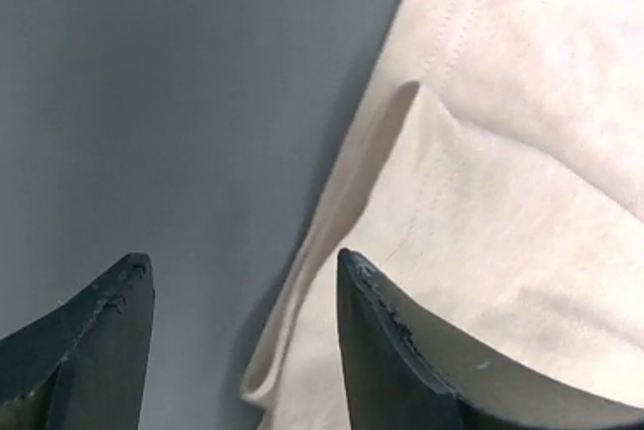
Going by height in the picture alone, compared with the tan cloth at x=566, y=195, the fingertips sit lower.
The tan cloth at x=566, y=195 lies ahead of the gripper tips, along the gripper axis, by 1.9 inches.
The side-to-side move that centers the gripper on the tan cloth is 4.0 inches right.
